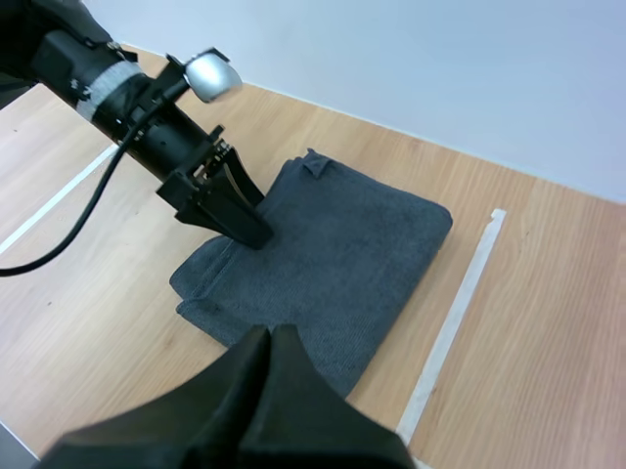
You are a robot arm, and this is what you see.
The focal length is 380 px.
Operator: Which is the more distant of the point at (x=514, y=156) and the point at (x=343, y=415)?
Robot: The point at (x=514, y=156) is the more distant one.
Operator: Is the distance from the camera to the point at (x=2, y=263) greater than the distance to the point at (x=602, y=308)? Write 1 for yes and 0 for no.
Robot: 1
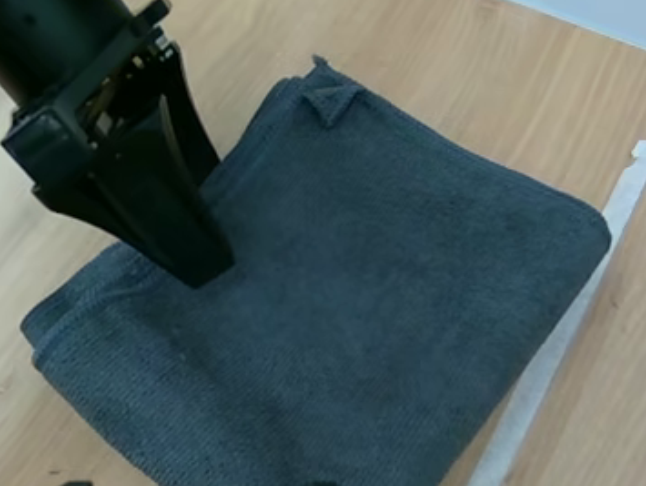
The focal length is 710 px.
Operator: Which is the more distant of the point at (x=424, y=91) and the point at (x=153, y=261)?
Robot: The point at (x=424, y=91) is the more distant one.
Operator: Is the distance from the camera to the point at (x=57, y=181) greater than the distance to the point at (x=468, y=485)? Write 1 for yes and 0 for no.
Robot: 0
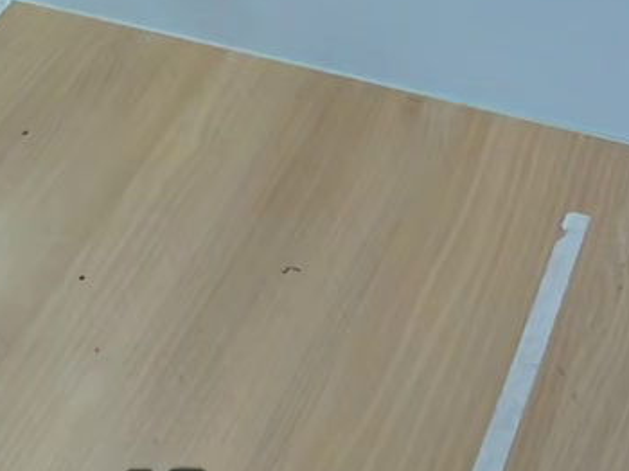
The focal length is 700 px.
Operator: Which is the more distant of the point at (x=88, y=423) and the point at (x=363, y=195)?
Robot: The point at (x=363, y=195) is the more distant one.
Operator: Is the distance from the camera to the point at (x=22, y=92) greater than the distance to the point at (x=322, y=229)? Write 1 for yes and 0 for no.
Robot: 1
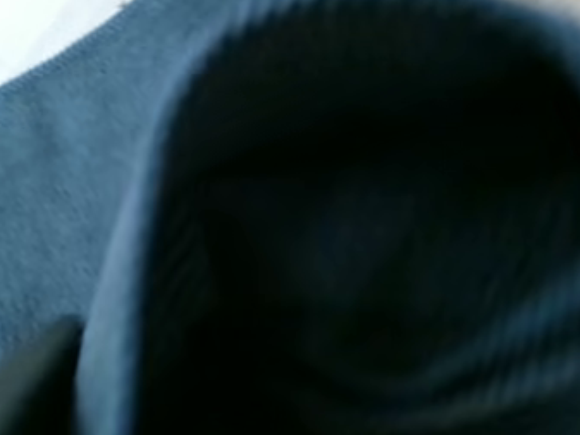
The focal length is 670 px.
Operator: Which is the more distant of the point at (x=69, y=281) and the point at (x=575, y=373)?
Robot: The point at (x=69, y=281) is the more distant one.
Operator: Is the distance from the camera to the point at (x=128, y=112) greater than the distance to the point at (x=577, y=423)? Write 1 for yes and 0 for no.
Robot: 1
